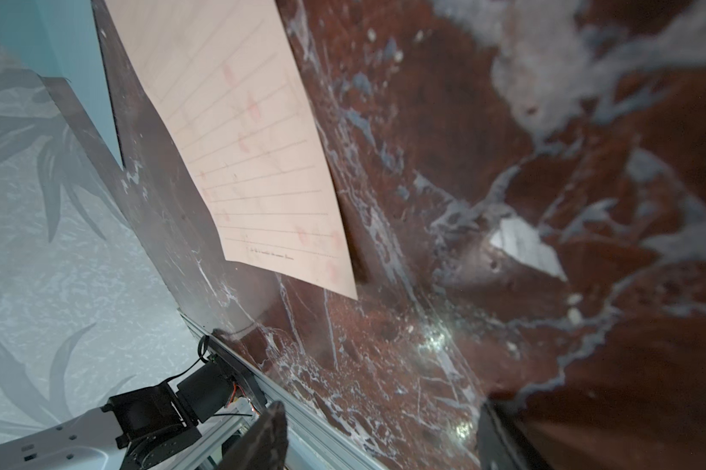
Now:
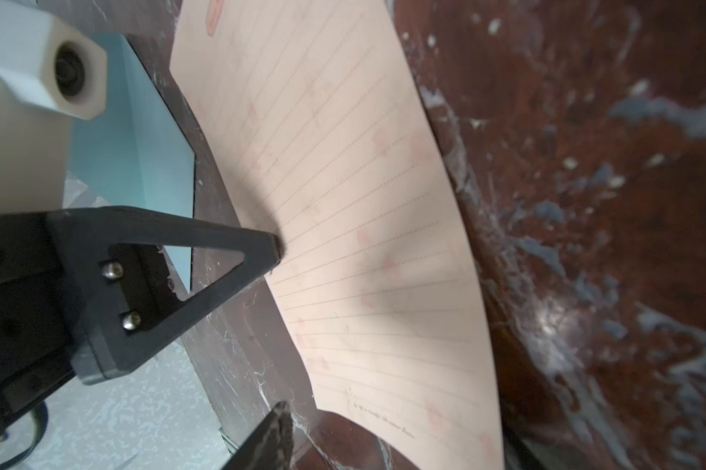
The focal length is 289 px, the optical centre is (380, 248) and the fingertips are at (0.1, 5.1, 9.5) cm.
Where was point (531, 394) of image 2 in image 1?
[364, 250]
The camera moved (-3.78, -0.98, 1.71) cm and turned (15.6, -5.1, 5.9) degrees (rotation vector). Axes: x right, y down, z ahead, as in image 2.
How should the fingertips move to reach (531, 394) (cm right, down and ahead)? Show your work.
In image 1: (364, 250)
Lens distortion: small
Corrected for the turn = (364, 250) rotated by (-15.6, 5.1, -5.9) degrees = (394, 331)
Disparity in x = 394 - 531 = -137 px
Pixels from centre = 394 - 380 = 14 px
Depth = (focal length * move right - pixels from centre * move ahead) / disparity = (289 * (-3.78) - 14 * 1.71) / (-137) = (-1092.42 - 23.94) / (-137) = -1116.36 / (-137) = 8.1 cm
Right of the camera ~ 4.2 cm
Down from the camera ~ 3.8 cm
From the fingertips = (right, down, depth) - fingertips = (4.2, 3.8, 8.1) - (0.1, 5.1, 9.5) = (4.1, -1.3, -1.4) cm
Between the fingers? maybe
